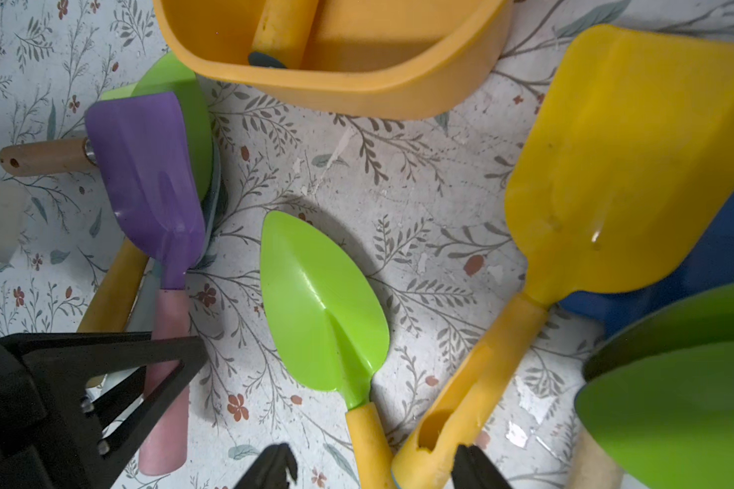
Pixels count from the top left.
[request] If the pink handle located at [162, 455] were spun around to face directly away from the yellow shovel located at [663, 111], which side of the picture would it be facing, right or left?
[reply] Left
[request] To keep clear of the pink handle located at [162, 455], which way should the gripper head, right or left, from the camera's view?
[reply] Right
[request] Which answer, left or right, is the true side of the gripper where the yellow shovel located at [663, 111] sits in the camera view?
[reply] Right
[request] When handing tools across in bottom-to-top image order, which of the yellow shovel located at [663, 111] or the pink handle located at [162, 455] passes over first?
[reply] The pink handle
[request] Pulled directly away from the camera, would the yellow shovel located at [663, 111] lead the way ahead of the pink handle located at [162, 455]?
[reply] No
